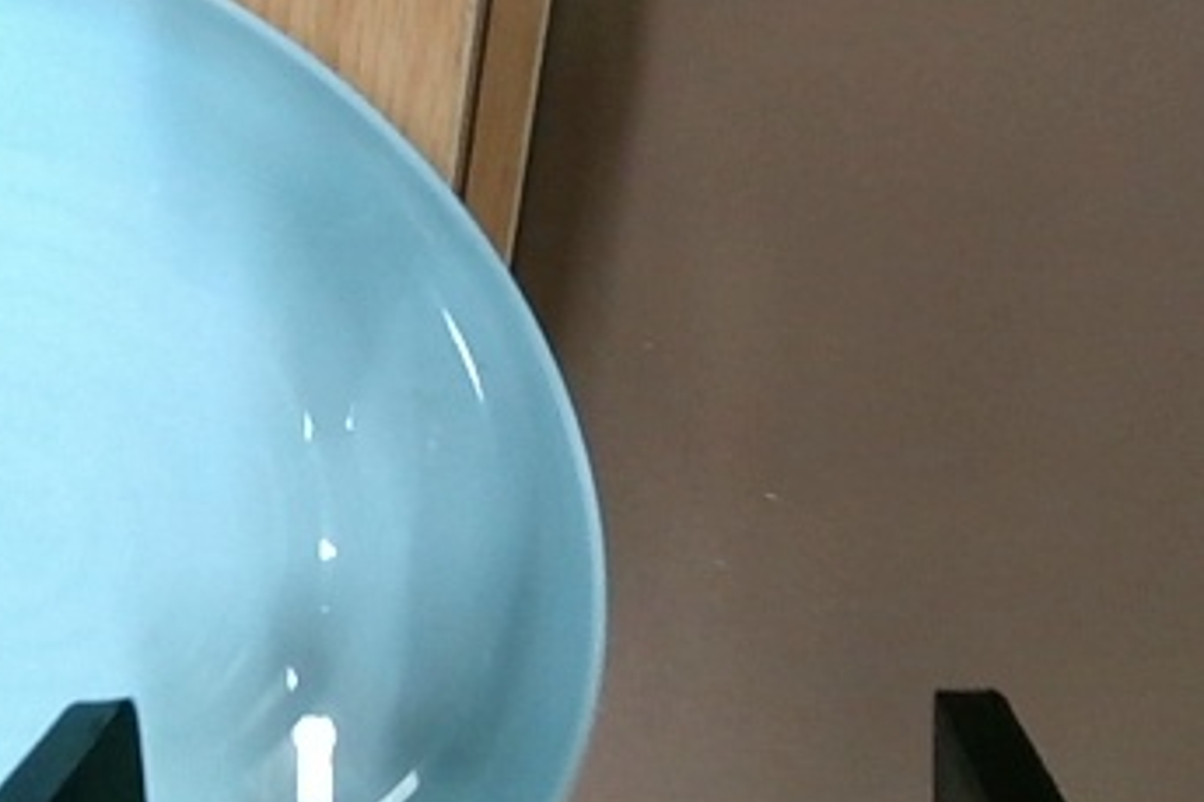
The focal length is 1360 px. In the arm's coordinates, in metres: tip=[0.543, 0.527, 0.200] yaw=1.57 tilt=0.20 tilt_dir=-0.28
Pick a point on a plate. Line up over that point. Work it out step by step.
Plate: at (1, 344)
Going straight down, the gripper lands at: (556, 614)
Offset right in the picture ≈ -0.079 m
Offset up in the picture ≈ 0.034 m
Picture right, in the arm's axes = (cos(yaw), sin(yaw)) = (cos(1.57), sin(1.57)) = (0.001, 1.000)
Picture up, in the arm's axes = (-sin(yaw), cos(yaw)) = (-1.000, 0.001)
Move = offset right × picture right + offset up × picture up = -0.079 × (0.001, 1.000) + 0.034 × (-1.000, 0.001) = (-0.034, -0.079) m
New position = tip + move = (0.543, 0.527) + (-0.034, -0.079) = (0.509, 0.448) m
Distance to move = √((-0.034)² + (-0.079)²) = 0.086 m
Lined up to begin with (within 0.02 m)? 0.086 ≥ 0.02, so no
